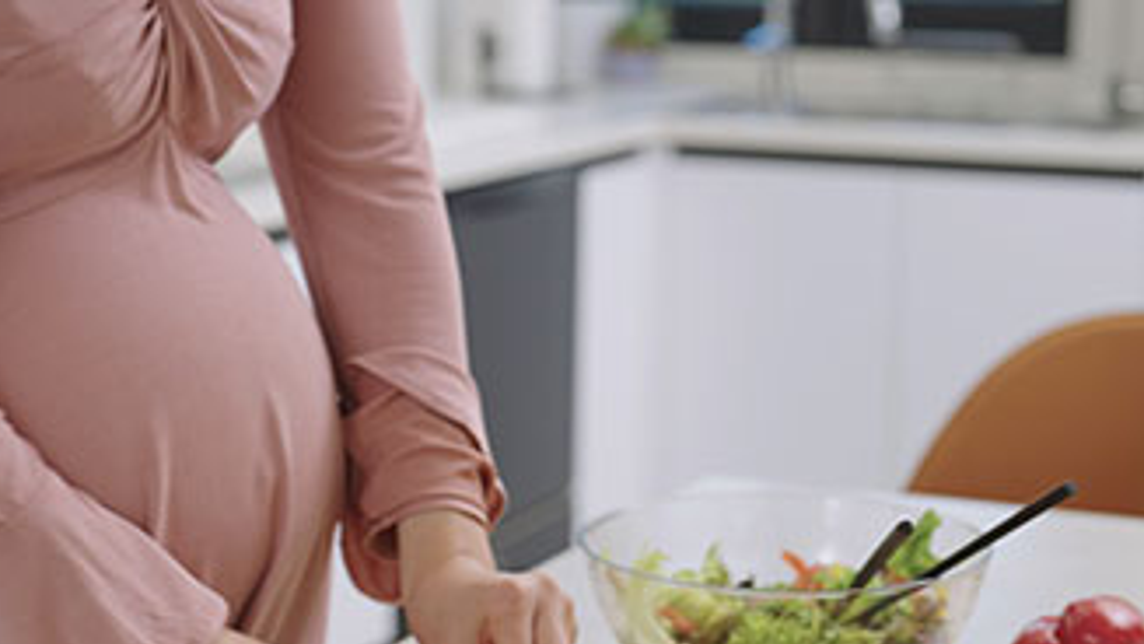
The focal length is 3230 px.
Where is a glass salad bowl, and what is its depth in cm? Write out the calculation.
Pixel: (781, 596)
Edges: (592, 582), (970, 610)
Apparent size = sqrt((970 - 592)^2 + (610 - 582)^2) = 379 px
Physical size ≈ 23.4 cm
Depth = focal length * physical size / apparent size = 3230 * 23.4 / 379 = 199.4 cm
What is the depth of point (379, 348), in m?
2.050
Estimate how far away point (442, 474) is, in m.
2.001
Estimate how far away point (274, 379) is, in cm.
193.8
